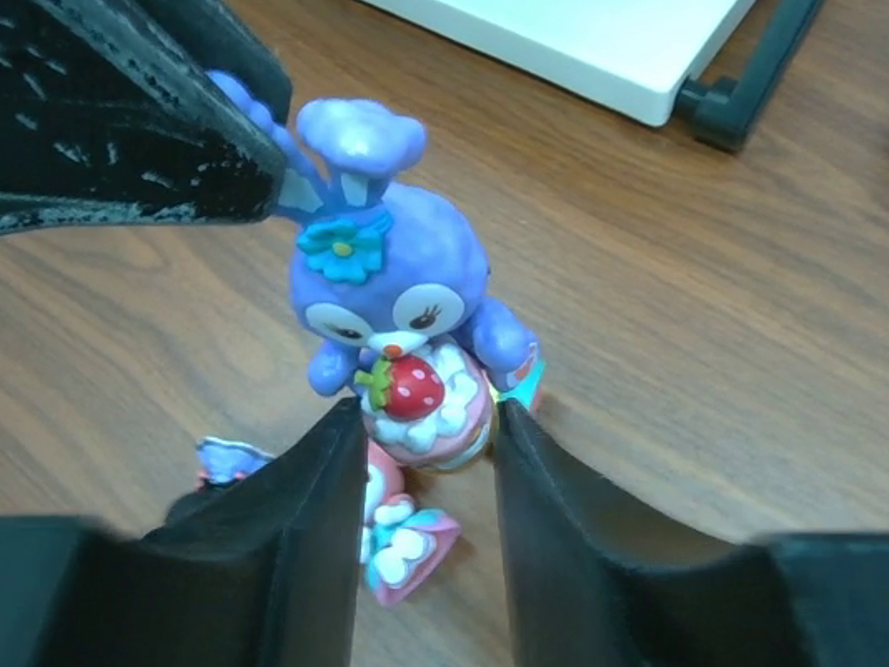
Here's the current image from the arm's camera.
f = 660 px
Any idea how far the strawberry at 407,388 is from the pink bunny-eared toy at 407,539? Measure in m. Roughly is fine. 0.11 m
With the gripper opened to 0.03 m, will the strawberry fit between the fingers? Answer yes or no. yes
How far back from the lens is the strawberry? Measure in m. Roughly is fine. 0.12 m
